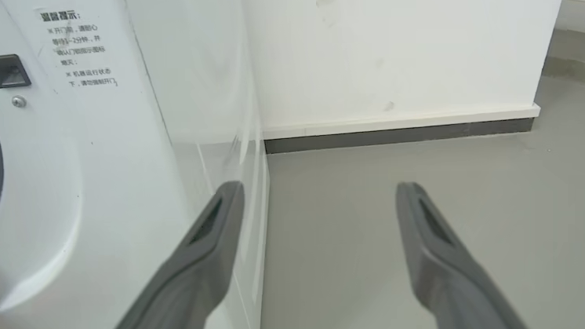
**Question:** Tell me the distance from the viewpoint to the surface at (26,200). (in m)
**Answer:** roughly 0.343 m

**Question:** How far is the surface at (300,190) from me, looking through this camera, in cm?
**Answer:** roughly 89.9 cm

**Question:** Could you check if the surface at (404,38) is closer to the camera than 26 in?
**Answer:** no

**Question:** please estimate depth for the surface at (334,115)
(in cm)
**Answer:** roughly 95.9 cm

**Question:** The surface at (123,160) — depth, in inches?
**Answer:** roughly 11.5 in

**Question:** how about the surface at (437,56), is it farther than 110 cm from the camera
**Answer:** no

